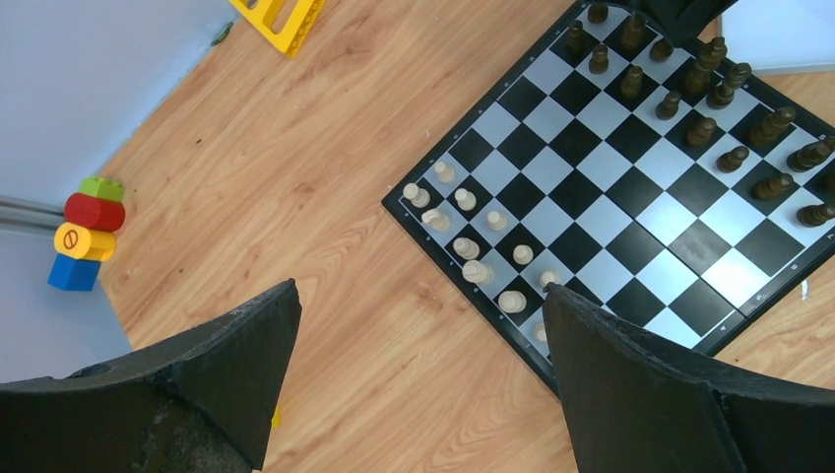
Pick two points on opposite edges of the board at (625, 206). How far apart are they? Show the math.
True span ≈ 28.5 cm
Edges: (499, 333), (754, 77)
Span in the image = √((754 - 499)² + (333 - 77)²) = 361 px
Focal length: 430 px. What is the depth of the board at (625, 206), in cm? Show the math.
Distance from the camera = focal length · true span / span in the image = 430 · 28.5 / 361 = 33.9 cm
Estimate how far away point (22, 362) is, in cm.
43.3
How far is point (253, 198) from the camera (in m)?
0.479
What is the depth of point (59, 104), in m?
0.490
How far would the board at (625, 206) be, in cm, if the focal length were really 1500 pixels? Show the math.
Distance from the camera = focal length · true span / span in the image = 1500 · 28.5 / 361 = 118.4 cm
